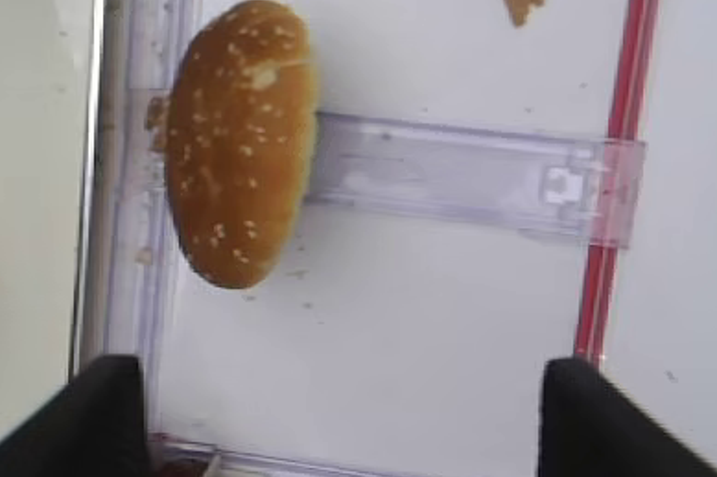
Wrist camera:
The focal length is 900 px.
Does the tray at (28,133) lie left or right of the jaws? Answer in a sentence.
To reach the tray at (28,133), the hand has to go left.
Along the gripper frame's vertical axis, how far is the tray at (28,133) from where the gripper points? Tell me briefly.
The gripper should go 0.036 meters down.
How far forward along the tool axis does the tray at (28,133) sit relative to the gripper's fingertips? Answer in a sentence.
Measured along the approach axis, the fingertips are short of the tray at (28,133) by 0.226 meters.
